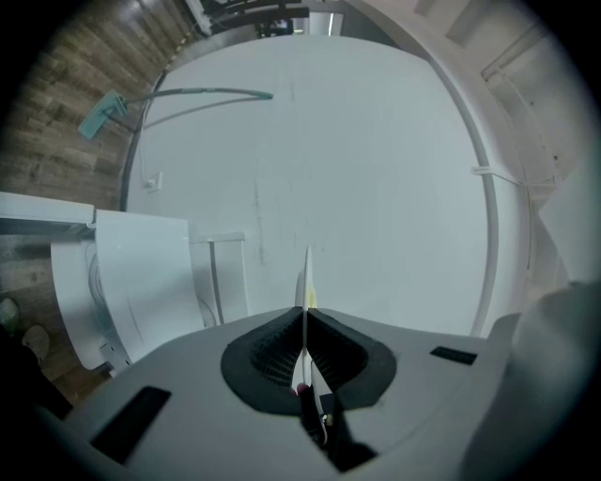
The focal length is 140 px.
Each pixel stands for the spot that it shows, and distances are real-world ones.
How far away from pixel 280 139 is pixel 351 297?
602 mm

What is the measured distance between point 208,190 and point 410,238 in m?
0.752

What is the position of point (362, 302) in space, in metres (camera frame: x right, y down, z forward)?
(0.216, 0.223, 0.455)

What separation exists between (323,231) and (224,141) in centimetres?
49.8

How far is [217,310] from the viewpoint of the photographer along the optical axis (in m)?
0.425

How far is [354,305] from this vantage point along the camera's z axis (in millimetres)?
456

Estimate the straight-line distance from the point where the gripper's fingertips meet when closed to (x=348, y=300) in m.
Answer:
0.408

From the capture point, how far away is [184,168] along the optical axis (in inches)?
17.22

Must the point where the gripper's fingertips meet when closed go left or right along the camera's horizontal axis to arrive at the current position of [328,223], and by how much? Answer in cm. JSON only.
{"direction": "right", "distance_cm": 7.6}

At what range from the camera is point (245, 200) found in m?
0.442

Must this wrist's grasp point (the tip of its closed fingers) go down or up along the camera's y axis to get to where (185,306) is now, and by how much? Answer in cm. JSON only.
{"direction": "down", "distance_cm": 14.2}

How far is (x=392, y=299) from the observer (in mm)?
454

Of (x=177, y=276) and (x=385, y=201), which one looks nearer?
(x=177, y=276)

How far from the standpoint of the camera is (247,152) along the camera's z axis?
0.435m

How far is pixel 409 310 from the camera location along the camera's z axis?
0.456m

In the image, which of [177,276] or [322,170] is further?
[322,170]

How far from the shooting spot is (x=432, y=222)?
0.436m

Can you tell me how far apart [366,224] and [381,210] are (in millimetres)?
73

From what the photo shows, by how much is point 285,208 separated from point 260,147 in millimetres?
242

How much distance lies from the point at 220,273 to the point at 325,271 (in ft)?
1.133

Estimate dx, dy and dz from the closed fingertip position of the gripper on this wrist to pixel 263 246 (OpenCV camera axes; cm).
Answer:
(-13.2, -3.2, 33.8)

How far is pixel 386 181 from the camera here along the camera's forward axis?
0.433 metres

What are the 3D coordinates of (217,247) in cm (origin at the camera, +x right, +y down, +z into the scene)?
(-27.4, 2.4, 42.1)

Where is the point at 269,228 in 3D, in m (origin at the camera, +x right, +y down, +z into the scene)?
(-0.101, -0.036, 0.446)

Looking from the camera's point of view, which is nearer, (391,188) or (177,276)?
(177,276)
